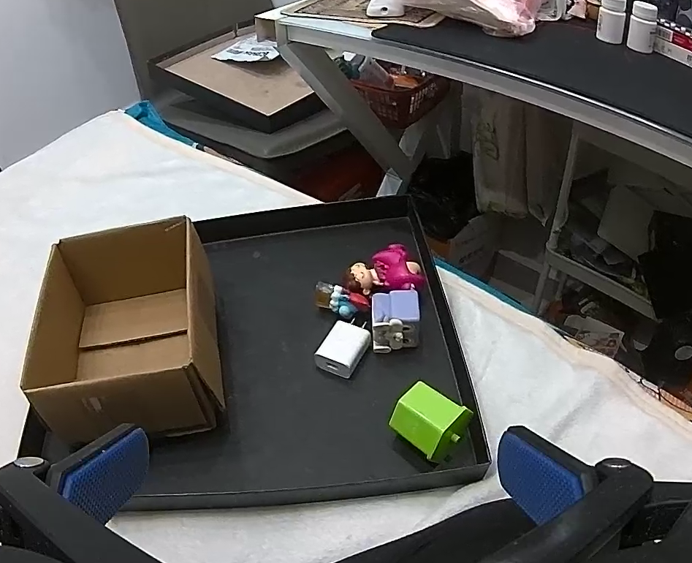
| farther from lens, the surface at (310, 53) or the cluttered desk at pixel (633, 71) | surface at (310, 53) |
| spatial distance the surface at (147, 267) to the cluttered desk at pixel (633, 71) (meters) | 0.549 |
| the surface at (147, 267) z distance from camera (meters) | 0.557 |
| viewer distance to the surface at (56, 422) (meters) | 0.407 |
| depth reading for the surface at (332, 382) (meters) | 0.498 |
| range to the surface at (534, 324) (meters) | 0.516 |
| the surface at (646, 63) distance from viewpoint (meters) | 0.483 |
